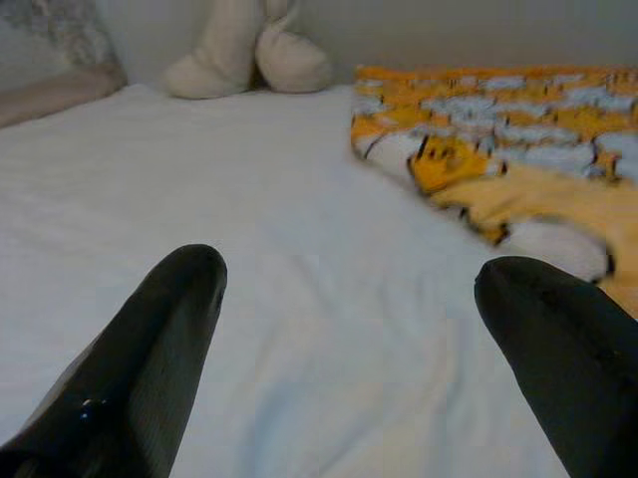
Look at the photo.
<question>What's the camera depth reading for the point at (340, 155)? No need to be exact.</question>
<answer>65 cm</answer>
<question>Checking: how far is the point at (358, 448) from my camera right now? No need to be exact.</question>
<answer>24 cm</answer>
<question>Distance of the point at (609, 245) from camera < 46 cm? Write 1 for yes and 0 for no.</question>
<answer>1</answer>
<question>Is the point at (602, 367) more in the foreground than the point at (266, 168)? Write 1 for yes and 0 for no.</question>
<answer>1</answer>
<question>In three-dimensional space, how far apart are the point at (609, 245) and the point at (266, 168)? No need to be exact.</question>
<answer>45 cm</answer>
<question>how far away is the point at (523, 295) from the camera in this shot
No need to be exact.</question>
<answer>8 cm</answer>
